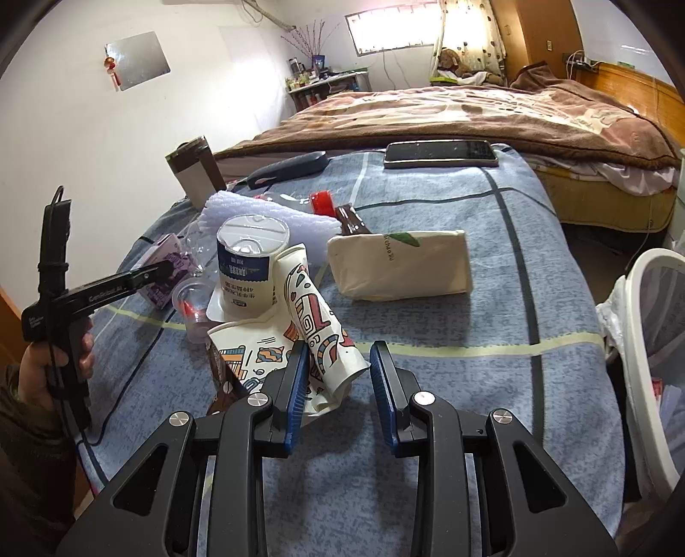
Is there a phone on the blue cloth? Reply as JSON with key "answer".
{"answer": "yes"}
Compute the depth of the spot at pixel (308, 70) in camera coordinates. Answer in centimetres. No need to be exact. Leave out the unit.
209
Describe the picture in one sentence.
Black gripper jaws reach over a blue cloth-covered surface cluttered with household items in a bedroom, with a hand holding another black device on the left.
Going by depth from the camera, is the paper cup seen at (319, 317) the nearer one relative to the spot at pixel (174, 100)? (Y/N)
Y
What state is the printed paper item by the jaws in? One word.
Crumpled
